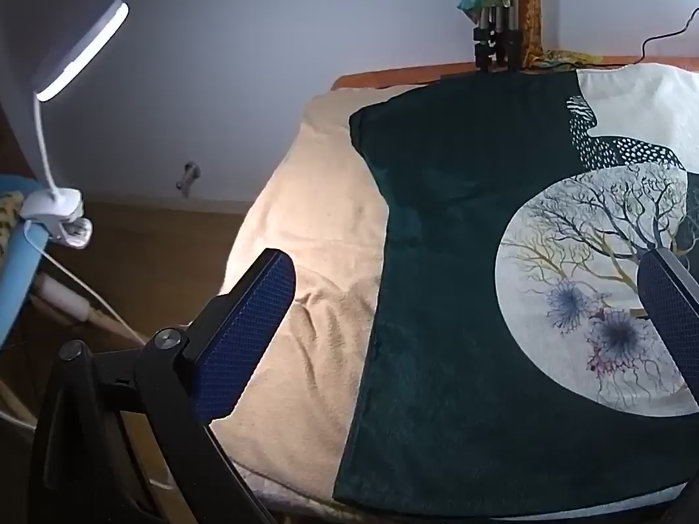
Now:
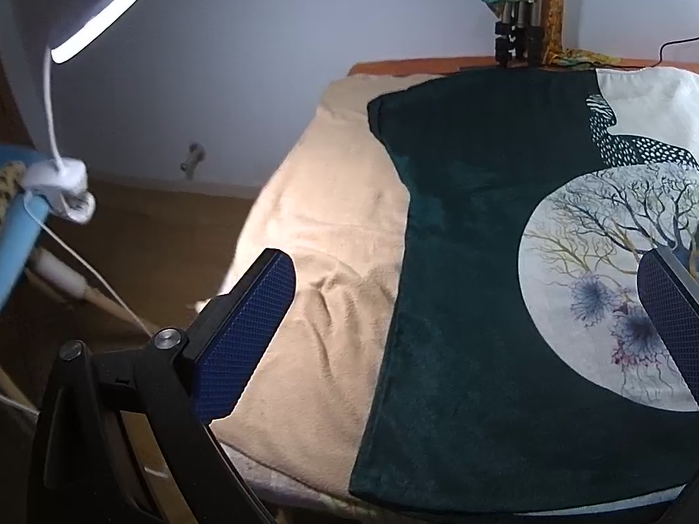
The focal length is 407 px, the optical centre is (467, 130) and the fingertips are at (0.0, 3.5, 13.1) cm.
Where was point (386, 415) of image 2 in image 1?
[366, 424]
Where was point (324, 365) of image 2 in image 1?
[309, 378]
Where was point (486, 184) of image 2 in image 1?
[464, 193]
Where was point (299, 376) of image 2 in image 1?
[287, 389]
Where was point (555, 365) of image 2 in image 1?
[531, 371]
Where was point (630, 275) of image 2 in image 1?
[607, 280]
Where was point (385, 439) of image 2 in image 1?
[365, 447]
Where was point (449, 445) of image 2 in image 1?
[427, 451]
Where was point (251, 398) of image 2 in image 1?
[243, 409]
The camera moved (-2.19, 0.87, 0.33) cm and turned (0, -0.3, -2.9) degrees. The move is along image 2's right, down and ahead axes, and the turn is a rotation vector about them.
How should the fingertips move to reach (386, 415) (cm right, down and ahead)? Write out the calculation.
Match in image 1: (366, 424)
Lens distortion: too large to triangulate
Depth by eye ≈ 19.6 cm
Right of the camera ≈ -4.8 cm
Down from the camera ≈ 17.1 cm
Offset = (right, down, depth) - fingertips = (-4.8, 17.1, 19.6) - (0.0, 3.5, 13.1) = (-4.8, 13.6, 6.5) cm
Is that point where the fingertips would close? no
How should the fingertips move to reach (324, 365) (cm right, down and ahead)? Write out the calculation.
Match in image 1: (309, 378)
Lens distortion: too large to triangulate
Depth by eye ≈ 22.6 cm
Right of the camera ≈ -9.5 cm
Down from the camera ≈ 15.7 cm
Offset = (right, down, depth) - fingertips = (-9.5, 15.7, 22.6) - (0.0, 3.5, 13.1) = (-9.5, 12.2, 9.5) cm
Is that point where the fingertips would close? no
